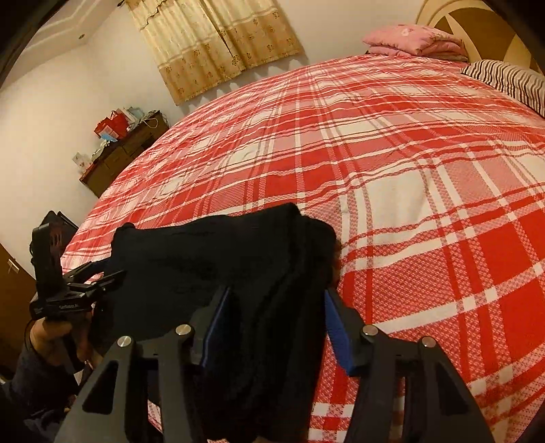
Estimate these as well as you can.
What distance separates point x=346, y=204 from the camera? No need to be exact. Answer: 14 centimeters
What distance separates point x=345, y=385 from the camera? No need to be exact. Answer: 8 centimeters
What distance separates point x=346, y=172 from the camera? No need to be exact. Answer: 17 centimeters
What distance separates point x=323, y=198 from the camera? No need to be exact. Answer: 16 centimeters
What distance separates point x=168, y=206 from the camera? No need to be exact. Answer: 30 centimeters
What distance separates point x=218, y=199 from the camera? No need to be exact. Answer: 23 centimeters
